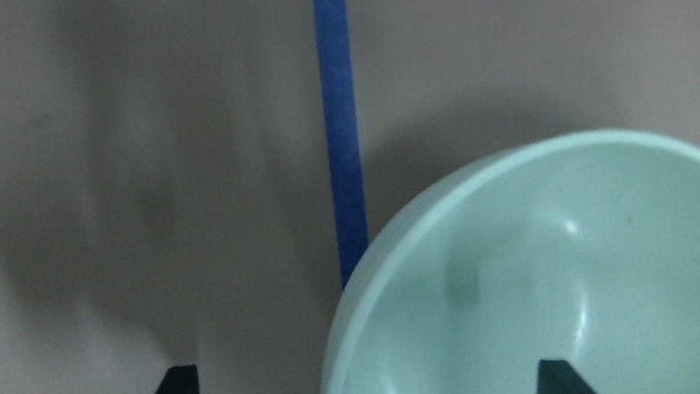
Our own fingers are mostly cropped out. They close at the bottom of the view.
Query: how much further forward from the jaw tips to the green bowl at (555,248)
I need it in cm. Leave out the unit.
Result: 1.8
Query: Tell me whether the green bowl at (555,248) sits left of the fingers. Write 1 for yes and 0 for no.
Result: 0
